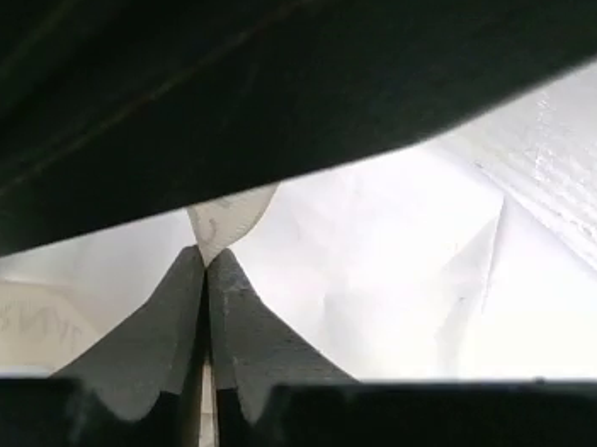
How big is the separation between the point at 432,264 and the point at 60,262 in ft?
0.371

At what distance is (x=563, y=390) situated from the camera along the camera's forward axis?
1.43 inches

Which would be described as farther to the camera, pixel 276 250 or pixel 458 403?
pixel 276 250

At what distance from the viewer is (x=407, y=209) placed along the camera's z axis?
0.212m

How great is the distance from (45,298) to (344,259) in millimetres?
92

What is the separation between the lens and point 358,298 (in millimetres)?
210

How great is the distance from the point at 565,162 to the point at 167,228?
0.126 metres

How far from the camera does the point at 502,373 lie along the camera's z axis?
214 millimetres

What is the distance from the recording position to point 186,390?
0.074 metres

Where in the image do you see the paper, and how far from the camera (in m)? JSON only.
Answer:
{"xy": [397, 259], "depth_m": 0.212}

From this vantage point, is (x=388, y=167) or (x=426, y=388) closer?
(x=426, y=388)

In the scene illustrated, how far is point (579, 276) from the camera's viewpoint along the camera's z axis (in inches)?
8.77

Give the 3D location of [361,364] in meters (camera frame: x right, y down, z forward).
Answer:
(0.018, 0.043, 0.209)

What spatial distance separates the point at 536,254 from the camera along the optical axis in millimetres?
219

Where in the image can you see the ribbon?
(232, 211)

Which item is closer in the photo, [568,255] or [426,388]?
[426,388]

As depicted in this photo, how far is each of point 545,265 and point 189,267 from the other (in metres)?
0.133

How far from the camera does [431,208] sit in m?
0.213

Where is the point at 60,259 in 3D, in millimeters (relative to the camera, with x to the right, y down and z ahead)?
(-72, 11, 195)
